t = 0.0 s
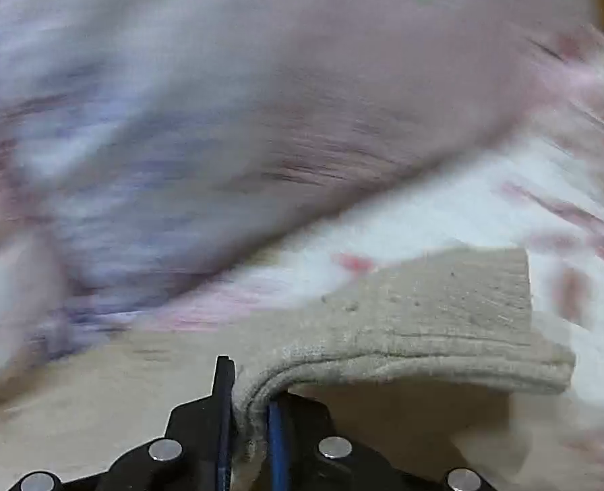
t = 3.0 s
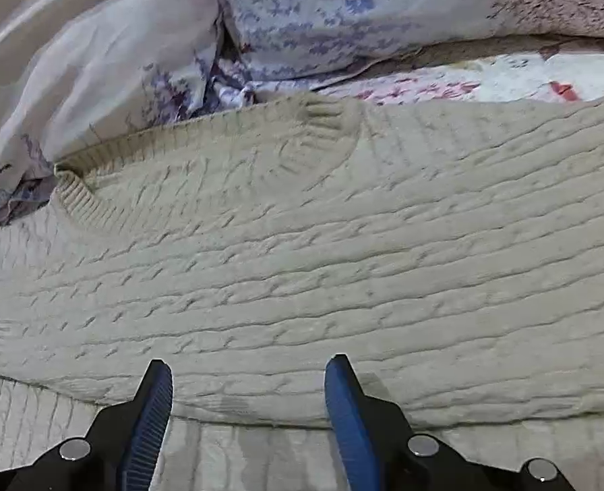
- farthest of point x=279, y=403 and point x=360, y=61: Point x=360, y=61.
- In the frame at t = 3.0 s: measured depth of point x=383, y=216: 7.2 inches.
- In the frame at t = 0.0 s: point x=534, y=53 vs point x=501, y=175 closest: Point x=501, y=175.
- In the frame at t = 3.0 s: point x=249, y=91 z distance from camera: 10.4 inches.
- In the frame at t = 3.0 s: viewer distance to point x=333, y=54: 9.9 inches.
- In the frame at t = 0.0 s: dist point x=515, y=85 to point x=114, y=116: 11.3 inches.
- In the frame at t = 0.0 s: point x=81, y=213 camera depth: 10.6 inches.
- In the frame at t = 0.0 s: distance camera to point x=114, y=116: 9.2 inches.
